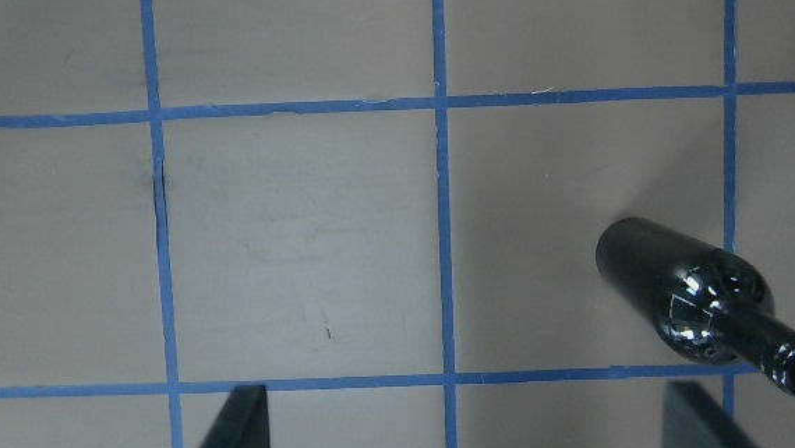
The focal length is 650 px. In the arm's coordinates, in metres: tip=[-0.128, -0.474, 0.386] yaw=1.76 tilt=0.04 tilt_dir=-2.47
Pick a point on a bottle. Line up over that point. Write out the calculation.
Bottle: pixel (703, 296)
Where the gripper would land: (435, 202)
Error right in the image: about 0.154 m
Error up in the image: about -0.035 m
Image right, in the arm's axes = (cos(yaw), sin(yaw)) = (cos(1.76), sin(1.76)) = (-0.188, 0.982)
Image up, in the arm's axes = (-sin(yaw), cos(yaw)) = (-0.982, -0.188)
Move = error right * image right + error up * image up = 0.154 * (-0.188, 0.982) + (-0.035) * (-0.982, -0.188) = (0.005, 0.158) m
Goal = tip + move = (-0.128, -0.474) + (0.005, 0.158) = (-0.123, -0.316) m
Length of the move = sqrt(0.005^2 + 0.158^2) = 0.158 m
Lined up to begin with (within 0.02 m)? 0.158 >= 0.02, so no
